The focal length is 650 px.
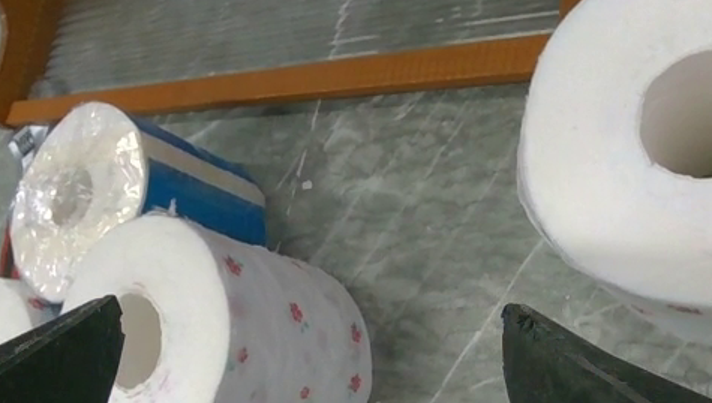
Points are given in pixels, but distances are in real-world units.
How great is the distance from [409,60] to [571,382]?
274 mm

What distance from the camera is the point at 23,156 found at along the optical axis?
546 mm

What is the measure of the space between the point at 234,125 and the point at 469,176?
17.8 centimetres

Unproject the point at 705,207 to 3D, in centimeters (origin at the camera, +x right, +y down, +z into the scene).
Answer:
(9.3, 0.2, 17.6)

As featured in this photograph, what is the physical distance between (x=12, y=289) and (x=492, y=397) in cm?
25.1

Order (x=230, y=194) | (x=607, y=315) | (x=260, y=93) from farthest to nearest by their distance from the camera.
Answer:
(x=260, y=93) > (x=230, y=194) > (x=607, y=315)

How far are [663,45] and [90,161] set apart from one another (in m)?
0.275

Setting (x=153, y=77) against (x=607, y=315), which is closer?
(x=607, y=315)

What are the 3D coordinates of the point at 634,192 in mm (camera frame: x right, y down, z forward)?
(78, -2, 185)

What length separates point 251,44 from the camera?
0.452 meters

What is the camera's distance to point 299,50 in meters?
0.427

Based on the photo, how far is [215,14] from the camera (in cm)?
48.0

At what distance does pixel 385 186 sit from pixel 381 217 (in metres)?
0.018

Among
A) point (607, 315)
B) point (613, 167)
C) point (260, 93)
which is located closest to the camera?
point (613, 167)

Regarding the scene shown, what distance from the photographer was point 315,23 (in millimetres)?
426

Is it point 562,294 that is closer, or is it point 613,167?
point 613,167

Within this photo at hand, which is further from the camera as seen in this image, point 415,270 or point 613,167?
point 415,270

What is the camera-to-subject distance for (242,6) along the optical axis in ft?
1.535

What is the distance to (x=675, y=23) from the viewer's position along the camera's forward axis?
194 mm

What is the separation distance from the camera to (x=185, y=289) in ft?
0.867

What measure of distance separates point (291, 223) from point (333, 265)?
0.138 ft

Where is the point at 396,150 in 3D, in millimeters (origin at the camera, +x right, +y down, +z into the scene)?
(22, -28, 369)

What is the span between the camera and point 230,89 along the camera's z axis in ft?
1.389
